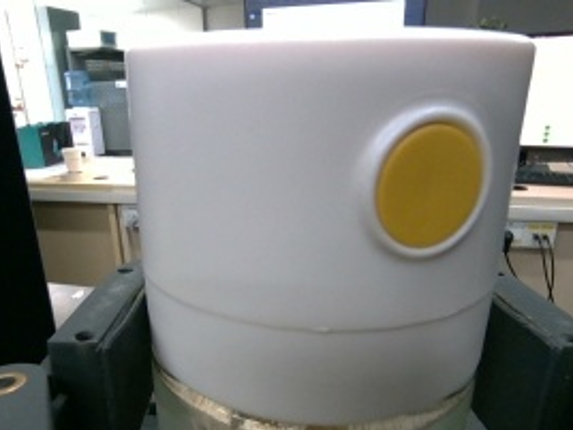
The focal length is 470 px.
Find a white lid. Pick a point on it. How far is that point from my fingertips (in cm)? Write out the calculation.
Where the fingertips would meet: at (297, 284), depth: about 11.2 cm
White lid: at (311, 266), depth: about 5.8 cm
Ahead = object depth - fingertip depth = 5.8 - 11.2 = -5.4 cm
Right of the fingertips: about -0.3 cm
Down from the fingertips: about -0.5 cm
Distance = sqrt(ahead^2 + right^2 + down^2) = sqrt((-5.4)^2 + (-0.3)^2 + (-0.5)^2) = 5.4 cm
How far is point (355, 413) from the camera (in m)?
0.065
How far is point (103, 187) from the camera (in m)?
1.515
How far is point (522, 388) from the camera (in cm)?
7.5
